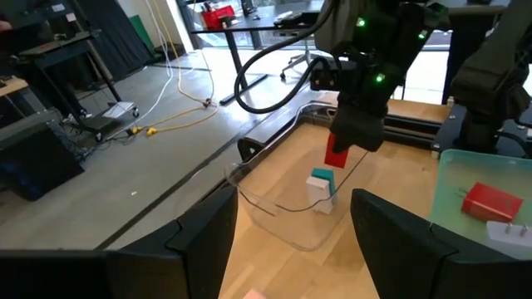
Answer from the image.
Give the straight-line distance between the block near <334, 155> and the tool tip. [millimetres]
Roughly 338 millimetres.

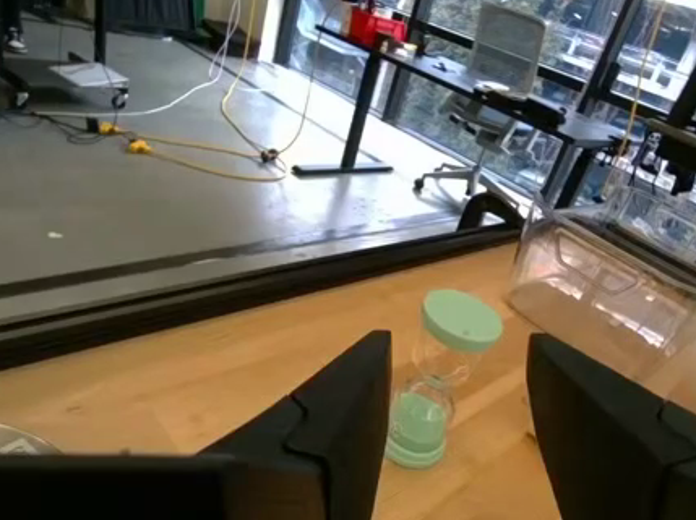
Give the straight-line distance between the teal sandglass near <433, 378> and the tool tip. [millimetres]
Roughly 183 millimetres.

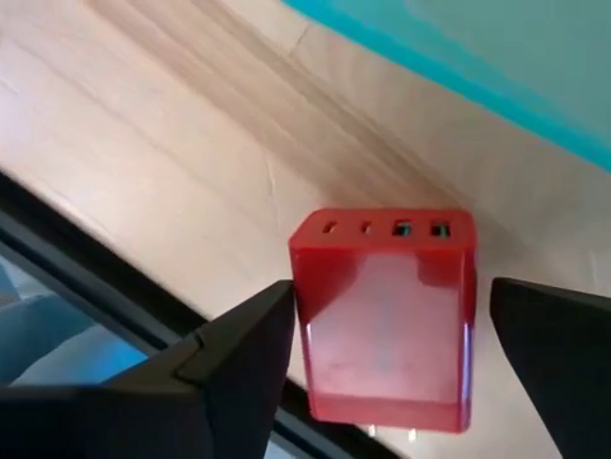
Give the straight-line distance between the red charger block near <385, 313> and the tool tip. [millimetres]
Roughly 11 millimetres.

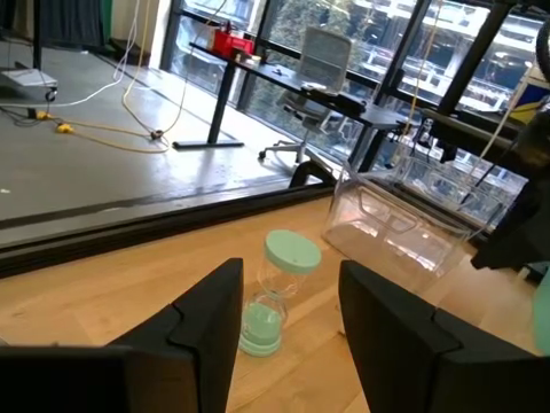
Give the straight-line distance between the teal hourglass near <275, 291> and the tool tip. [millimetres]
Roughly 181 millimetres.

